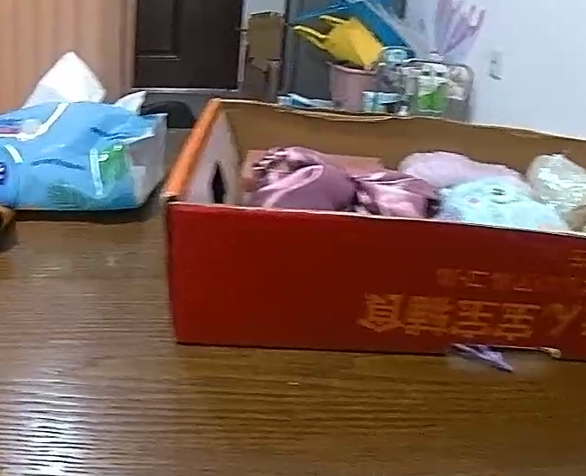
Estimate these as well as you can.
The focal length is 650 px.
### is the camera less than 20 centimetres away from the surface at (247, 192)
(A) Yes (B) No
(B)

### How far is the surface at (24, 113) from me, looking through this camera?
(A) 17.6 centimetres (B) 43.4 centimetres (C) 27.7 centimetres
(B)

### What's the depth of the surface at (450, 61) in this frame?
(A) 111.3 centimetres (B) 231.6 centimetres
(B)

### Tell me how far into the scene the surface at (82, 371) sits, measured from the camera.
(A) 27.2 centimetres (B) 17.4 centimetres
(A)

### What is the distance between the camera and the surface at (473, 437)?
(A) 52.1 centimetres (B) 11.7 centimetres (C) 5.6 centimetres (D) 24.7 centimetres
(D)

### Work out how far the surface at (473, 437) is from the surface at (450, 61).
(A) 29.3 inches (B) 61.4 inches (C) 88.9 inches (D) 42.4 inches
(C)

